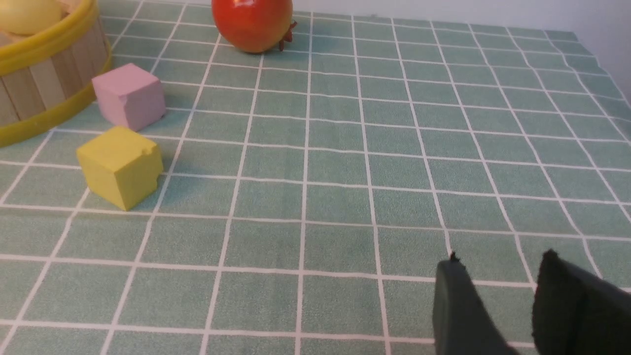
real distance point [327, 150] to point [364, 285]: 0.126 m
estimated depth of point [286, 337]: 0.235 m
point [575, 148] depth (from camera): 0.386 m
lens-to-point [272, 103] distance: 0.392 m
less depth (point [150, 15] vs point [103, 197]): point [103, 197]
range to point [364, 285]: 0.263 m
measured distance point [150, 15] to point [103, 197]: 0.281 m
